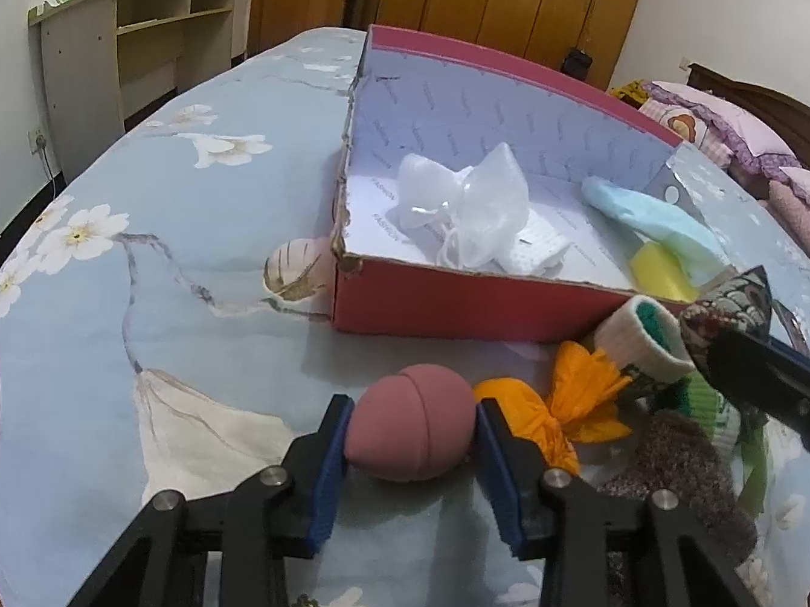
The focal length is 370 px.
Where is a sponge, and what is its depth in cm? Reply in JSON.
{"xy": [411, 426], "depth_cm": 10.1}
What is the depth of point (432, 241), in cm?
20.2
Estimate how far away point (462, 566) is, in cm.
10.6
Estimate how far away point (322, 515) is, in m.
0.07
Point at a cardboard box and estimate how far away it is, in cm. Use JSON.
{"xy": [441, 98], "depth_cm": 22.6}
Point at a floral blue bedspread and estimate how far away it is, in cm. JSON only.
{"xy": [166, 341], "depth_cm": 12.5}
